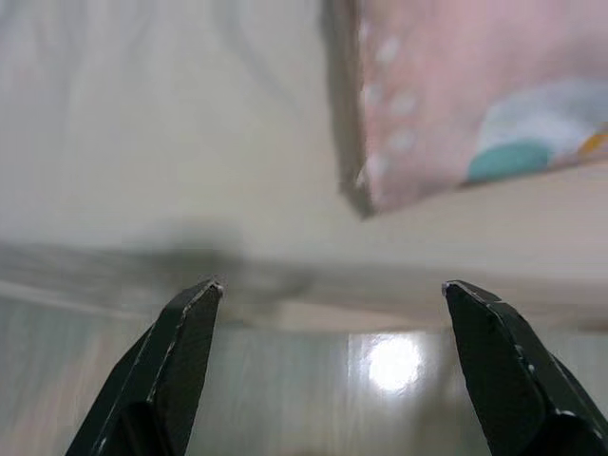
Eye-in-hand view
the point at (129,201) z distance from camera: 10 inches
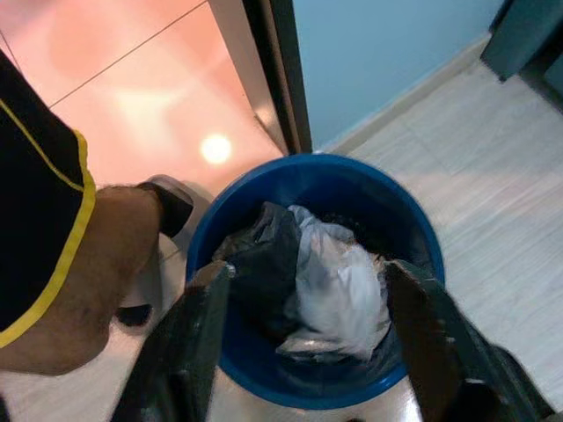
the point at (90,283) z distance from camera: 11 inches
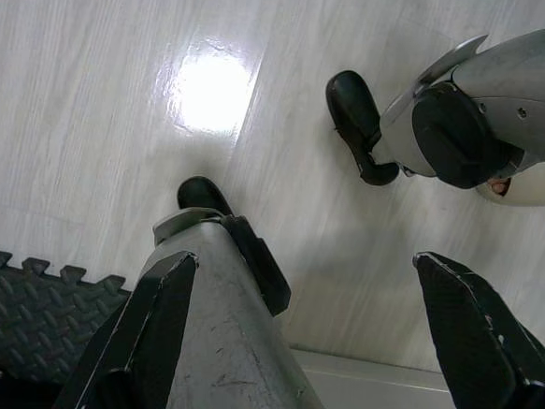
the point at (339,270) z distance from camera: 26 inches
